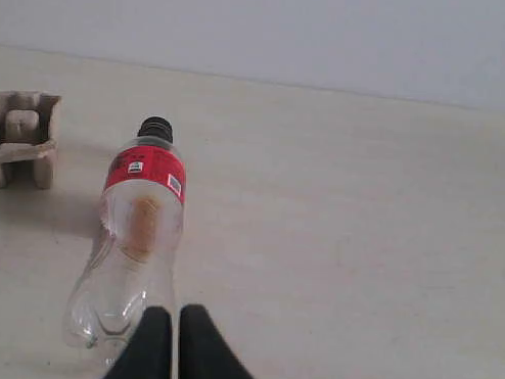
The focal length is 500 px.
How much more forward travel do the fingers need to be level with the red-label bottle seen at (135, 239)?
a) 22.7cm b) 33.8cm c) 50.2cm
a
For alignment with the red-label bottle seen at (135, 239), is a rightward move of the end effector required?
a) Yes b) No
b
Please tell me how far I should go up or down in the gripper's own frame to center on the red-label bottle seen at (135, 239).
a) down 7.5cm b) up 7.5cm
a
